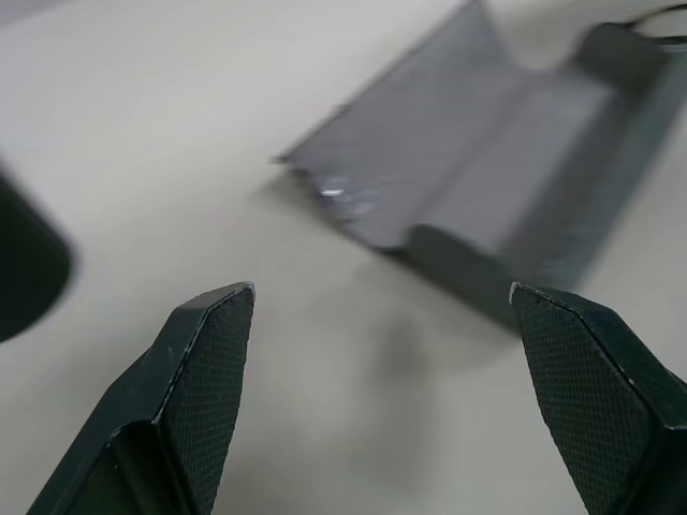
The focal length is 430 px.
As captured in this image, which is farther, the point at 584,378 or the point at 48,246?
the point at 48,246

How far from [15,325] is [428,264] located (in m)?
0.166

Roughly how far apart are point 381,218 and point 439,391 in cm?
7.8

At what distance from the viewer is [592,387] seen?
0.068 metres

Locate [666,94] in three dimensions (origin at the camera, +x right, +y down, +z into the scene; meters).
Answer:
(0.129, -0.067, 0.168)

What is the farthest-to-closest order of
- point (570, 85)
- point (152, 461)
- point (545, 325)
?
point (570, 85)
point (545, 325)
point (152, 461)

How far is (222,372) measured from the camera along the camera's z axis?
0.078 meters

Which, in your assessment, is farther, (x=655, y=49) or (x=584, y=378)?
(x=655, y=49)

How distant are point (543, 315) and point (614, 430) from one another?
0.090 ft

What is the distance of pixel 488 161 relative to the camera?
0.636ft

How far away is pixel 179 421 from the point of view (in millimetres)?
61

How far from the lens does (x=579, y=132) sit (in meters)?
0.197

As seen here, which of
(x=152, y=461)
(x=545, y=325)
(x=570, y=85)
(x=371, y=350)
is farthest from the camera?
(x=570, y=85)

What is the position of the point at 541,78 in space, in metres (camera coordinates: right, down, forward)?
(0.104, -0.096, 0.221)

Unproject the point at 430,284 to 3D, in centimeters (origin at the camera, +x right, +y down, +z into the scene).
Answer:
(3.2, 0.9, 15.9)

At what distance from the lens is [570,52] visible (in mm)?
227

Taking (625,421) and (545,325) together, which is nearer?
(625,421)

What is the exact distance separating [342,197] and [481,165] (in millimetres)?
65

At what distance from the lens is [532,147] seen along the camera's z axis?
0.196m

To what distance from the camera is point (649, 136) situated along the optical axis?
15.8 centimetres

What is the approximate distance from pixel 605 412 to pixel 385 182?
0.464 feet

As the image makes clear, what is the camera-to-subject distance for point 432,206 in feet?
0.598

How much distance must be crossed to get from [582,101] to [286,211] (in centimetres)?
15.7
